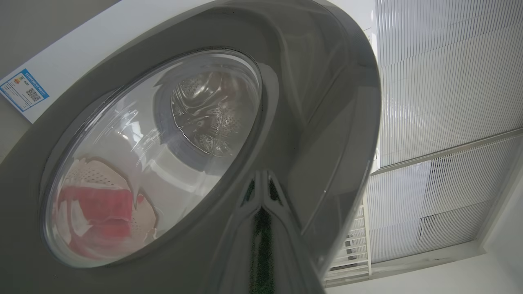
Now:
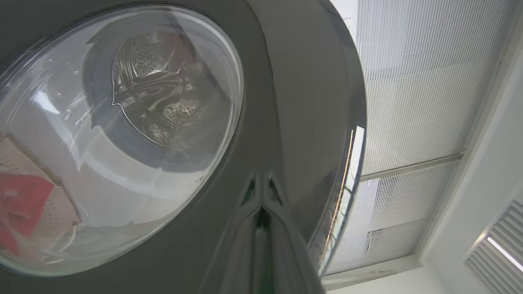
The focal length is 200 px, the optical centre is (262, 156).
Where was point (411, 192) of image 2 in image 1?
[469, 172]
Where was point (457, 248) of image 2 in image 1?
out of view
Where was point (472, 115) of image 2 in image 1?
out of view
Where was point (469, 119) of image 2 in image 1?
out of view
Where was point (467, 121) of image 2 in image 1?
out of view
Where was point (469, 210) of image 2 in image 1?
out of view
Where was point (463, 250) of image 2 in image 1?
out of view
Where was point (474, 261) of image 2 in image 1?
out of view
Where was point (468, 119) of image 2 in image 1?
out of view
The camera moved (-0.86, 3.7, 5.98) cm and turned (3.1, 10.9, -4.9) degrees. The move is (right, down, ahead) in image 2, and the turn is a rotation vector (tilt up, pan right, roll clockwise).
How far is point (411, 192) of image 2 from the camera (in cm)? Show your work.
Same point in image 1: (469, 172)
Lens distortion: too large to triangulate
Depth by eye ≈ 211.7 cm
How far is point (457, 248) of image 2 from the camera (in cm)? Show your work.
Same point in image 1: out of view, so can't triangulate
Depth by eye ≈ 205.3 cm
